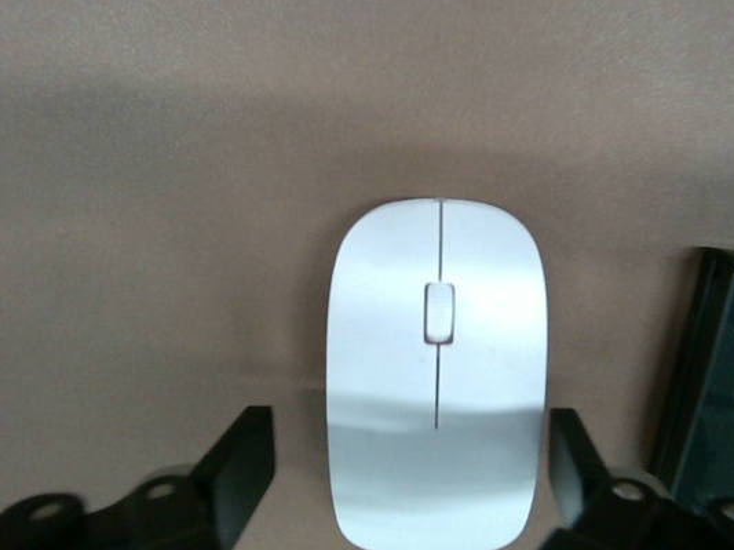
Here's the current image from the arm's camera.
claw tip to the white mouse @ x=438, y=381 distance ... 4.4 cm
